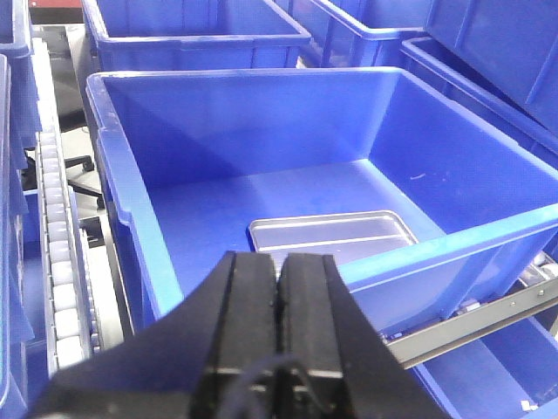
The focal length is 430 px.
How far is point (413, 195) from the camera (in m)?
0.667
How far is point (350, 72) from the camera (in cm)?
63.6
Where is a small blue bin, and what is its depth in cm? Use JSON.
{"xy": [187, 45], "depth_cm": 65.2}
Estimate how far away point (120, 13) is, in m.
0.936
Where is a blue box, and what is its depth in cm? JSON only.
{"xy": [270, 144], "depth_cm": 63.4}
